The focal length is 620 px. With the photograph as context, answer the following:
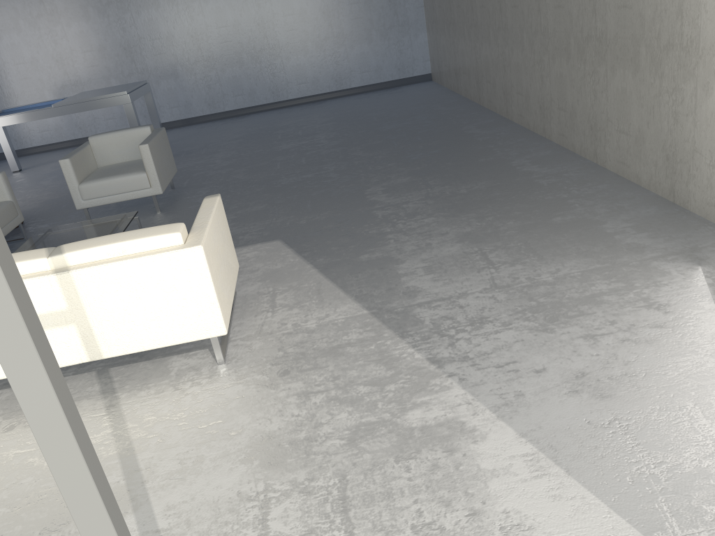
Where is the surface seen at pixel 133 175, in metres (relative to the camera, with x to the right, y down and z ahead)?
(-1.89, -0.78, 5.22)

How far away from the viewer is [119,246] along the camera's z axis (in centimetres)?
263

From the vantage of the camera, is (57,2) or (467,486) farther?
(57,2)

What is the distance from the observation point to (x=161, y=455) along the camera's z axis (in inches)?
91.2

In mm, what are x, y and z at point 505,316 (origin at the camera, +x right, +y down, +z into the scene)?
(675, 222, 2828)

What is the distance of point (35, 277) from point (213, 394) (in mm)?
887

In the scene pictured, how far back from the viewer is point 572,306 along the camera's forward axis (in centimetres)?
281

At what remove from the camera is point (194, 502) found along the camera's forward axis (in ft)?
6.77

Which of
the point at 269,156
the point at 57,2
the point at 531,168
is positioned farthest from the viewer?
the point at 57,2

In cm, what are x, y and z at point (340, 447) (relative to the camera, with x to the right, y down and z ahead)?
(-6, 64, 219)

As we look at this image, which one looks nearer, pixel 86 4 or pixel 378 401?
pixel 378 401

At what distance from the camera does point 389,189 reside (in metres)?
4.89

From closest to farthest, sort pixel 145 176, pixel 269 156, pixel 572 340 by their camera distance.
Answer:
1. pixel 572 340
2. pixel 145 176
3. pixel 269 156

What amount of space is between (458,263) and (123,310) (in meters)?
1.75

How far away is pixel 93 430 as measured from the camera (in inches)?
100

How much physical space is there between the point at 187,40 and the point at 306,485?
856cm

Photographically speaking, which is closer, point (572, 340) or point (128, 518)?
point (128, 518)

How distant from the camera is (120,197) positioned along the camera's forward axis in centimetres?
529

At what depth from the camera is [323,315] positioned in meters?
3.13

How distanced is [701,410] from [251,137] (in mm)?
6715

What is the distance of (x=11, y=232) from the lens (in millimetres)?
5576

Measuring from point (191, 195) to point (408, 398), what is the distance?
396 cm

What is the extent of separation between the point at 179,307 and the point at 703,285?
2.34m
